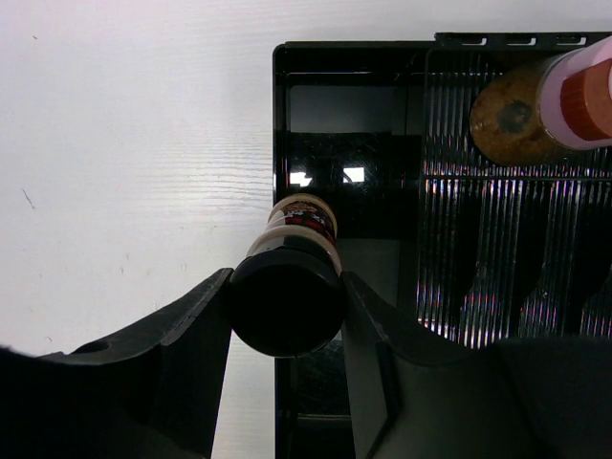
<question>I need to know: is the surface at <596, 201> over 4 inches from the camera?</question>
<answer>yes</answer>
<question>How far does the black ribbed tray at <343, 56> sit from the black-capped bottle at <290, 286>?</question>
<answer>163 millimetres</answer>
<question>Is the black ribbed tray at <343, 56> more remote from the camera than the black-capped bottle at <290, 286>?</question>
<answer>yes</answer>
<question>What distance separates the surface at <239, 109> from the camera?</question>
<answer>268 millimetres</answer>
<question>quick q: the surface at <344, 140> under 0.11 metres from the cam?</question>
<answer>no</answer>
